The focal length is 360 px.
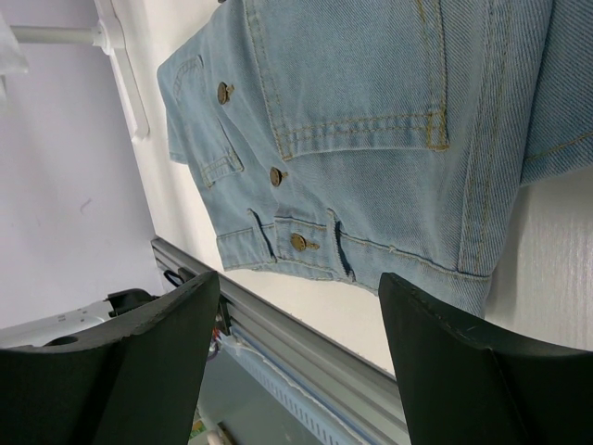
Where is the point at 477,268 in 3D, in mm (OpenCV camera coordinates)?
(85, 21, 174)

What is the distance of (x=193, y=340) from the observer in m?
0.115

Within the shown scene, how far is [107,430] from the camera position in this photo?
7.0 centimetres

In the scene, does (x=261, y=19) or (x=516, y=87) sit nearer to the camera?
(x=516, y=87)

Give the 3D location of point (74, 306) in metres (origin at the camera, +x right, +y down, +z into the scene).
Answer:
(-0.495, 0.177, 0.785)

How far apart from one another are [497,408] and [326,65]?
7.38 inches

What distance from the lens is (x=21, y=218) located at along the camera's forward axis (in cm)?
70.8

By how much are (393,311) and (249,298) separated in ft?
1.204

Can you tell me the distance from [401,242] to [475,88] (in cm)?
9.1

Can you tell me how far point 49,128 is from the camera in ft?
2.340

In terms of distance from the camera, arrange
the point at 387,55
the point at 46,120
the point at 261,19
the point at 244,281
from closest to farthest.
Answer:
1. the point at 387,55
2. the point at 261,19
3. the point at 244,281
4. the point at 46,120

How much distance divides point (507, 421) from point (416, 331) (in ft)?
0.143

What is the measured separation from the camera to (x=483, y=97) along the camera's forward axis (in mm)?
150

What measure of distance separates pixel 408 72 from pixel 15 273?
84.1 cm

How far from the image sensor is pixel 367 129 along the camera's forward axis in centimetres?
20.1

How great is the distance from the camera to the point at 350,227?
0.241 meters

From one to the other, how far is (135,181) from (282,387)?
1.926 ft

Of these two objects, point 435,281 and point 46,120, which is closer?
point 435,281

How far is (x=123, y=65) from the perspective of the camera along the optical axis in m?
0.597

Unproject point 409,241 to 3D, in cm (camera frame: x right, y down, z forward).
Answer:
(6.2, 0.9, 20.7)

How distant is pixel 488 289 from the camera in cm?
17.8

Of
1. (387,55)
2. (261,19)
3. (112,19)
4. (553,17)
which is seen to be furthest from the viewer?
(112,19)

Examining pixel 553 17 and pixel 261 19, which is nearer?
pixel 553 17
